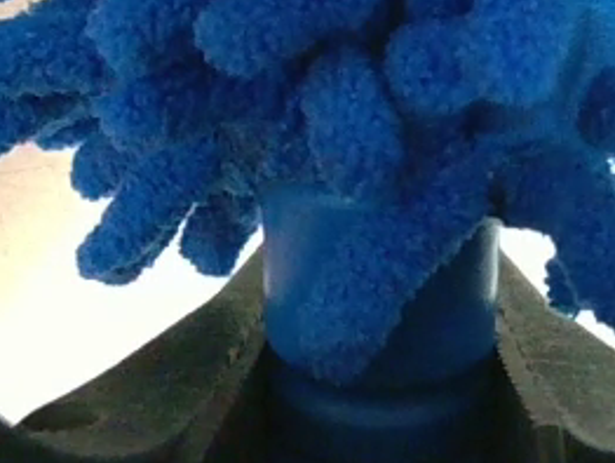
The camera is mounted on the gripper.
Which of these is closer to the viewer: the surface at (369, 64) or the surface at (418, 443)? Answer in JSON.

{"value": "surface at (369, 64)"}

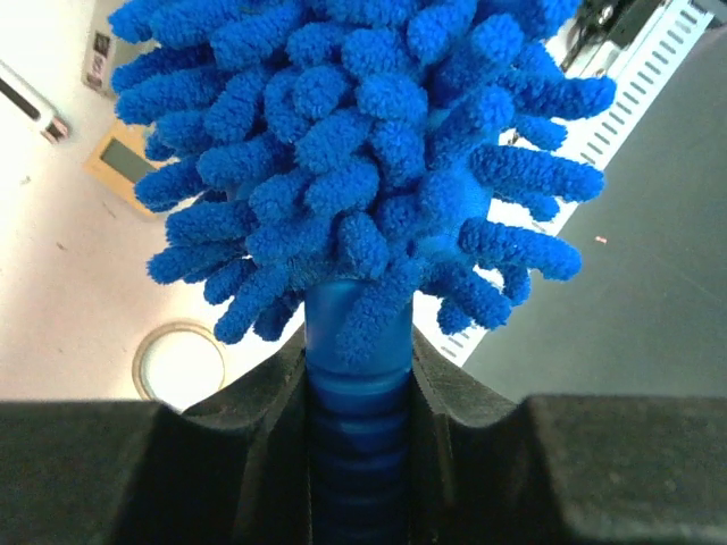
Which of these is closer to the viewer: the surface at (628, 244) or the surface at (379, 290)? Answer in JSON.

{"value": "surface at (379, 290)"}

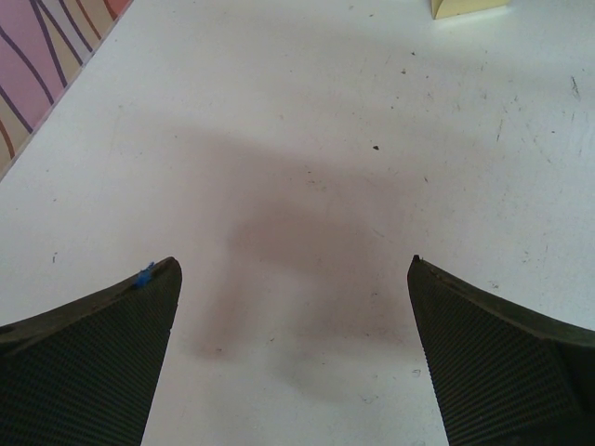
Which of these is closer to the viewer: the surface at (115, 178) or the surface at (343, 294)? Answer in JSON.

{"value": "surface at (343, 294)"}

